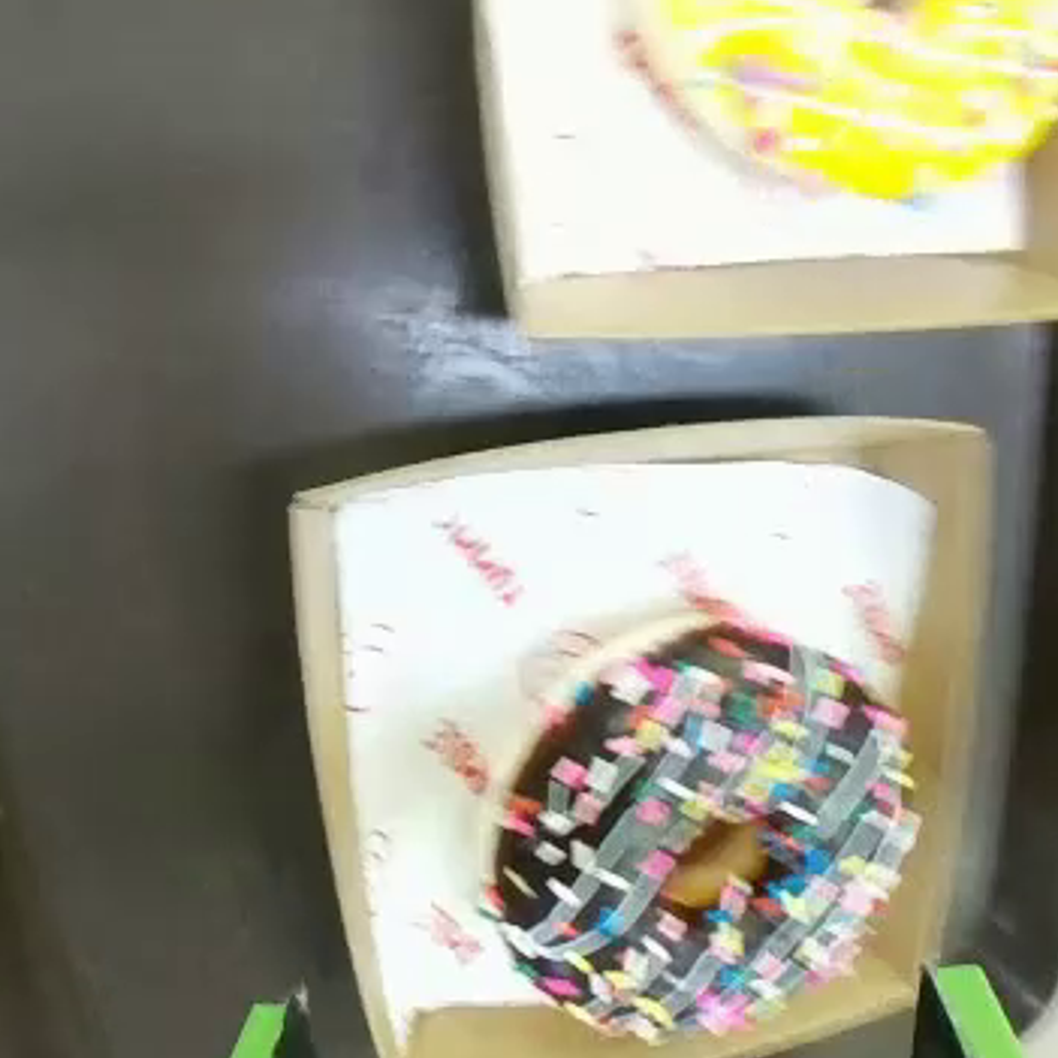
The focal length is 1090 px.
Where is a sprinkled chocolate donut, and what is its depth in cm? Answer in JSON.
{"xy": [709, 824], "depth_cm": 21.7}
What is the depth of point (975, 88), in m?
0.173
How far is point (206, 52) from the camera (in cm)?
17.3
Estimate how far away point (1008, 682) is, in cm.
27.5
